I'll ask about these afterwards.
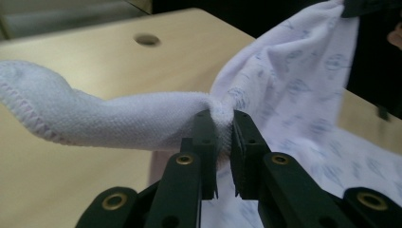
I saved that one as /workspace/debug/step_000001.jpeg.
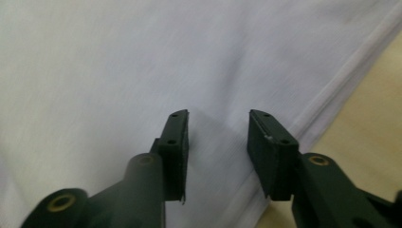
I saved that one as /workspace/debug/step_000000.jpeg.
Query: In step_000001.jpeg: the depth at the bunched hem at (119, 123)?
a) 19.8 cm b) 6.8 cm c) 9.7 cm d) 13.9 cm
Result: c
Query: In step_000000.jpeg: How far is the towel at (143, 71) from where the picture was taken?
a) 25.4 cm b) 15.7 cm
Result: b
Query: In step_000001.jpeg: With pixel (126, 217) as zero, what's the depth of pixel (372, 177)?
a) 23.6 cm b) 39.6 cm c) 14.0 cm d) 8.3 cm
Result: a
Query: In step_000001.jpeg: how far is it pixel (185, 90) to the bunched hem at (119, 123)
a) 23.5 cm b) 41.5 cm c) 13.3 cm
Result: a
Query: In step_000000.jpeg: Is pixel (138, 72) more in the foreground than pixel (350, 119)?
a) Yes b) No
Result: b
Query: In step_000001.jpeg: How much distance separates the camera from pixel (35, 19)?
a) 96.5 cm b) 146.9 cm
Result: b
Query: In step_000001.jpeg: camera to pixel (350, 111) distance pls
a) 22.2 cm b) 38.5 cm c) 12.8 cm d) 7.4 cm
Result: b
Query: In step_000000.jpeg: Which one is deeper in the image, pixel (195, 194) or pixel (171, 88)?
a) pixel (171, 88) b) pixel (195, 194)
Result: a
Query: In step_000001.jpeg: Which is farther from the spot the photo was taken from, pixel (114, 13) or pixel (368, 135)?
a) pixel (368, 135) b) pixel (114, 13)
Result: b
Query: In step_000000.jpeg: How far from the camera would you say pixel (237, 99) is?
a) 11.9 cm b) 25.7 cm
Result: a
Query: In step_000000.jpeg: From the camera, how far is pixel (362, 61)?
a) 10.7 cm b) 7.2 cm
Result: a
